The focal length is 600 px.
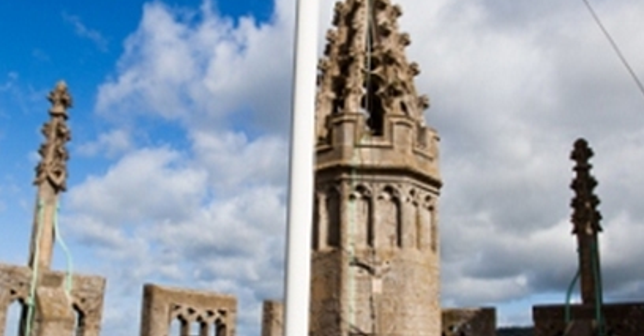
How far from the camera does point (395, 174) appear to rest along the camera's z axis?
14054 millimetres

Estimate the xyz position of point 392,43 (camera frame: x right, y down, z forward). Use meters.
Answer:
(1.73, -3.13, 15.57)

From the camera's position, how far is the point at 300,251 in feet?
15.1

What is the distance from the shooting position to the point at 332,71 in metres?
15.5

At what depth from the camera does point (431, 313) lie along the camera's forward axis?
1362cm

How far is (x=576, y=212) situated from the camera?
13527 millimetres

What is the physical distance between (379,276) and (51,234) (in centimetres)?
683

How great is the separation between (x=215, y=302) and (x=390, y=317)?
13.2 ft

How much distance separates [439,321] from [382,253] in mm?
2249

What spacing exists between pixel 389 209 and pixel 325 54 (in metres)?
4.63

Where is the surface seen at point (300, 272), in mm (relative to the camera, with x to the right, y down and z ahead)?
(-177, 807, 4582)

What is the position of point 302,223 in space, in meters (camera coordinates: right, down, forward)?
(-0.17, 0.44, 4.69)

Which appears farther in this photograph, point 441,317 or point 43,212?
point 441,317

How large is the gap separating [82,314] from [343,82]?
8.29 m

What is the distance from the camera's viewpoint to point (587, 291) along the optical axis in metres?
12.5

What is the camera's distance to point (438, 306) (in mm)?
13879

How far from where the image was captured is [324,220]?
13.9m

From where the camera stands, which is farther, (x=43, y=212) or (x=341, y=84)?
(x=341, y=84)

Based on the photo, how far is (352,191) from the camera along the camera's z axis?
45.2ft

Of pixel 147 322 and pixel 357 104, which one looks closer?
pixel 147 322

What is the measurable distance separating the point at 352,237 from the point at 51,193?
6360 mm
